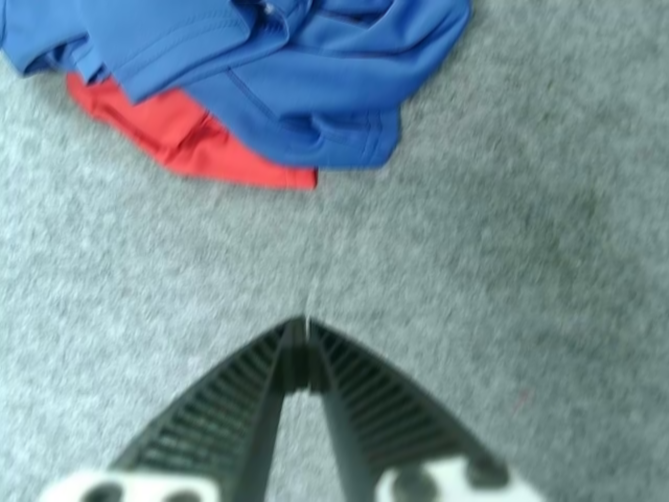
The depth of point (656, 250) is 25.3 cm.
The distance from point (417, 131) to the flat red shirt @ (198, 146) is 12.3 cm.
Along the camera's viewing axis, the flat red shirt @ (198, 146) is 26.4 cm out.
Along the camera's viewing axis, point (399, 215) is 26.5 cm out.
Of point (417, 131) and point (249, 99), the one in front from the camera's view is point (249, 99).
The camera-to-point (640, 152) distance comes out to 25.7 cm.
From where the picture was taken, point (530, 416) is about 25.4 cm away.
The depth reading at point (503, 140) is 26.3 cm.
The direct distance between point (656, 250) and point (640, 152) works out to 5.4 cm.
